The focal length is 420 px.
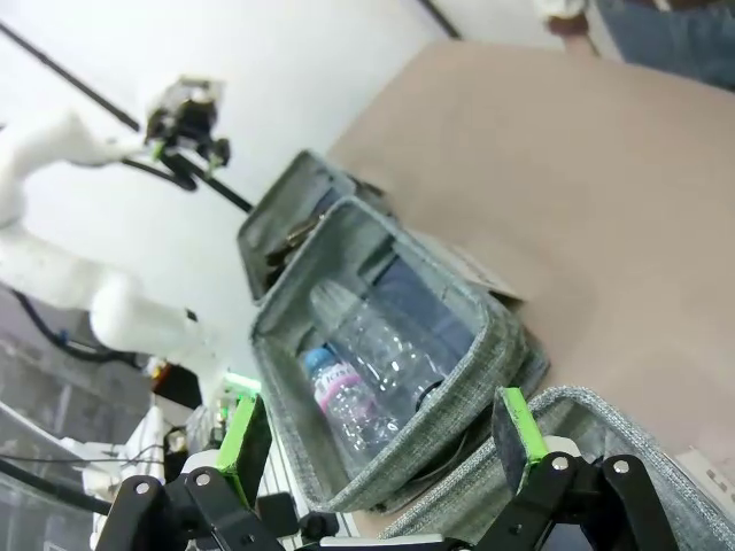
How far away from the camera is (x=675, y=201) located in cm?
29.6

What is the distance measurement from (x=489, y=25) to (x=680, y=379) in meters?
1.402

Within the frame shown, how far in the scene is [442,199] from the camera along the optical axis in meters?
0.537

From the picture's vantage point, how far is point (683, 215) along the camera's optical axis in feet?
0.940

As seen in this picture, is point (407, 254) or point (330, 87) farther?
point (330, 87)

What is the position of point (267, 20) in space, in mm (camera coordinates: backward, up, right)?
(-1044, 779, -299)

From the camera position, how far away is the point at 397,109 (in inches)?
30.41

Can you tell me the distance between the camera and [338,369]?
41.5cm

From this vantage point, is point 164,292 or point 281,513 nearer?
point 281,513

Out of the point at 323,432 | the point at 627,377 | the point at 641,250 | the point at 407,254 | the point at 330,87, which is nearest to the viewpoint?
the point at 627,377

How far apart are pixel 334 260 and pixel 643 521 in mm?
483

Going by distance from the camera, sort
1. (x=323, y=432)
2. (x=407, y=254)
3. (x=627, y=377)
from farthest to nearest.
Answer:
1. (x=407, y=254)
2. (x=323, y=432)
3. (x=627, y=377)

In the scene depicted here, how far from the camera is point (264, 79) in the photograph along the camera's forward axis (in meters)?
1.108

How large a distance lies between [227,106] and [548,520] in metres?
1.241

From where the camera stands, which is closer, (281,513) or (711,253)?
(711,253)

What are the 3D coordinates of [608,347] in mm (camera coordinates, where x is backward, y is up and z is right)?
(-294, -51, 192)

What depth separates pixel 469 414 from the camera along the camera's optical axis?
0.949ft

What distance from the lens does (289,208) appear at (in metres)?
0.790

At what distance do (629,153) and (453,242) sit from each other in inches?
8.94

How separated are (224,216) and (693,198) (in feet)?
3.831

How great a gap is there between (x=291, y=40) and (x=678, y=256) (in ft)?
3.899

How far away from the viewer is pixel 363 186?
64.1 cm

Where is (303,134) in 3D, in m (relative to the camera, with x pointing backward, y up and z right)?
(-1.219, 0.454, -0.197)
